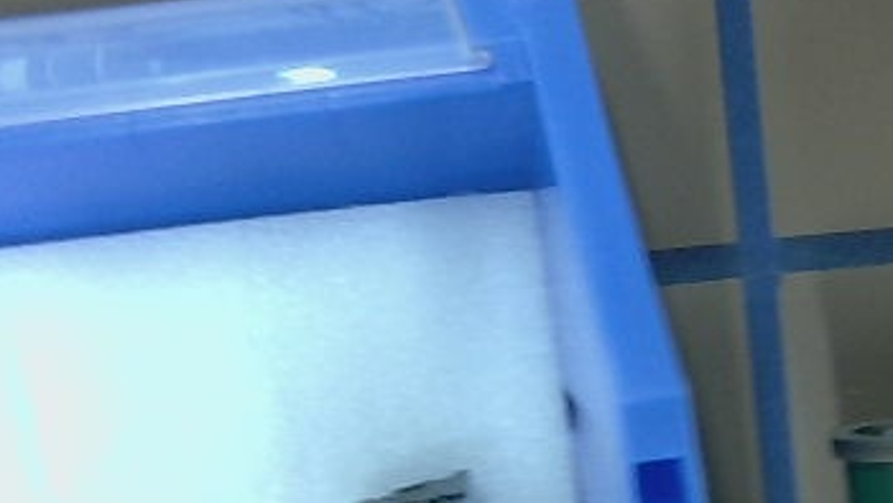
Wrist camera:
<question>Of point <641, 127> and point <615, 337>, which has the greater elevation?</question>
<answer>Point <615, 337></answer>
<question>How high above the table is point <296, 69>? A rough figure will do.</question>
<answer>Around 64 mm</answer>
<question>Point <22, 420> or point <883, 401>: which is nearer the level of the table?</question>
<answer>Point <883, 401></answer>
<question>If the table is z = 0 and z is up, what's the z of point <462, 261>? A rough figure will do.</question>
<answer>Around 25 mm</answer>
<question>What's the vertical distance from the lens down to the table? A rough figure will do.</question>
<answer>Around 325 mm</answer>
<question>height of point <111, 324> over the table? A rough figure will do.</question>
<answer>Around 24 mm</answer>
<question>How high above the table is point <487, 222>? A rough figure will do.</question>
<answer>Around 25 mm</answer>
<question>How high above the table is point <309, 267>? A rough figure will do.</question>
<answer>Around 24 mm</answer>
